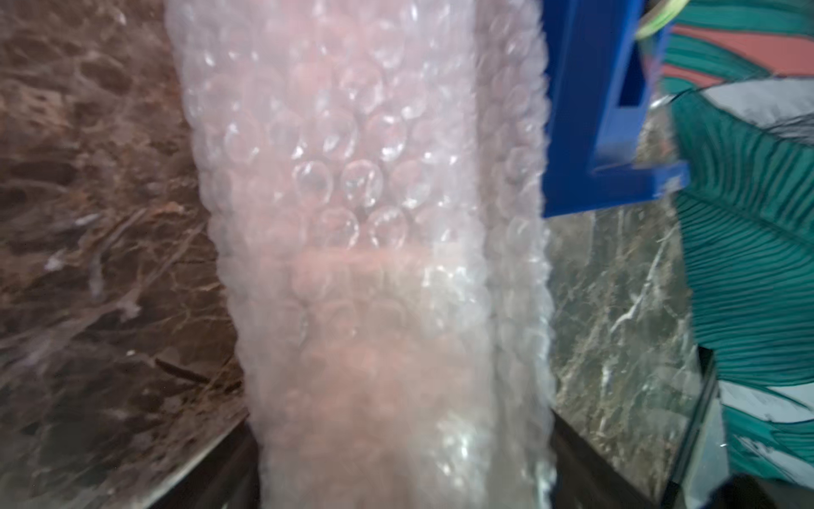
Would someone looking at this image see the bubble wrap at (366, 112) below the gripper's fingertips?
no
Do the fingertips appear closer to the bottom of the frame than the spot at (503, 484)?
no
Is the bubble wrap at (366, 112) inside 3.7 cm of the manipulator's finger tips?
no
